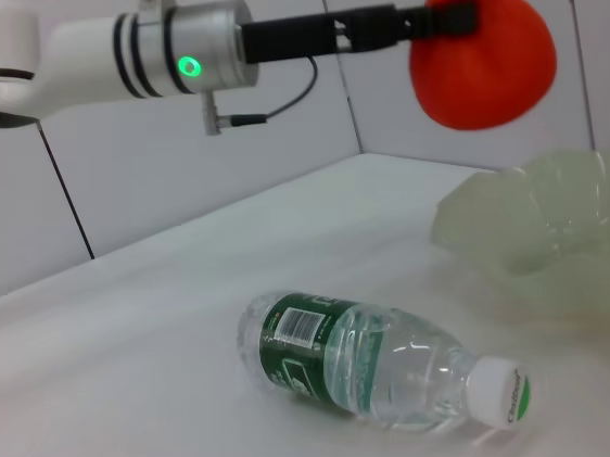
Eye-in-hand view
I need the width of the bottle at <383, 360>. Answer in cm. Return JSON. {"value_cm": 6}
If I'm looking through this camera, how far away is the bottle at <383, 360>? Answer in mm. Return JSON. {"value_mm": 343}
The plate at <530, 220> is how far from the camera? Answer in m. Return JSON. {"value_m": 0.51}
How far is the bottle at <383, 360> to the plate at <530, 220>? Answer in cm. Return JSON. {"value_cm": 23}
